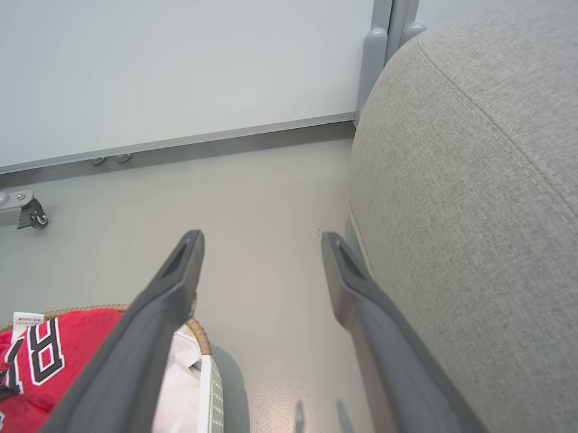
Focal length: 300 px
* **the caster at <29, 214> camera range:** 22 inches.
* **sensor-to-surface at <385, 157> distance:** 11 inches.
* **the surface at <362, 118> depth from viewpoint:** 14 inches.
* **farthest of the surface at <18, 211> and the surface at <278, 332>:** The surface at <18, 211>.
